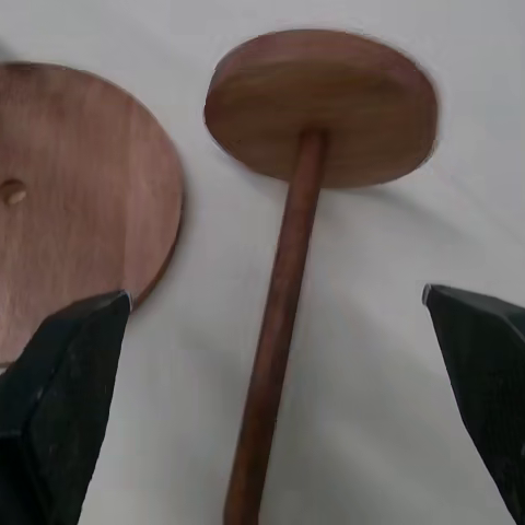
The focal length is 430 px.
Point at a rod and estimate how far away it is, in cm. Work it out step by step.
Position in the image: (278, 317)
Endpoints: (261, 326), (292, 331)
Span in pixels = √((292 − 261)² + (331 − 326)²) = 31 px
Real span ≈ 1.1 cm
Depth = focal length × real span ÷ span in pixels = 430 × 1.1 ÷ 31 = 15.3 cm
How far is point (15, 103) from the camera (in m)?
0.213
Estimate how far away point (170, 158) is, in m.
0.214
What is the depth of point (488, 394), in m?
0.076
